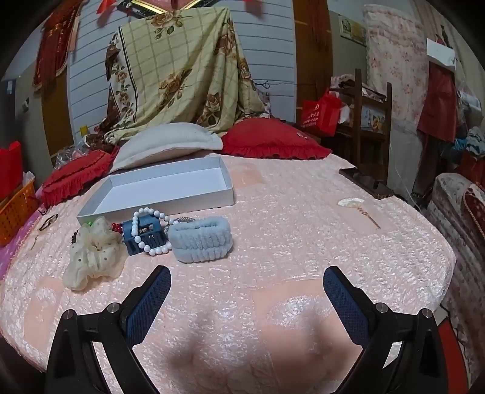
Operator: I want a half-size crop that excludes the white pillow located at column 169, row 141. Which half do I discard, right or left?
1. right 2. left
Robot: 2
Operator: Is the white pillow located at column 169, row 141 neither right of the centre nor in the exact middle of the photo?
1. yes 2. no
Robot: 1
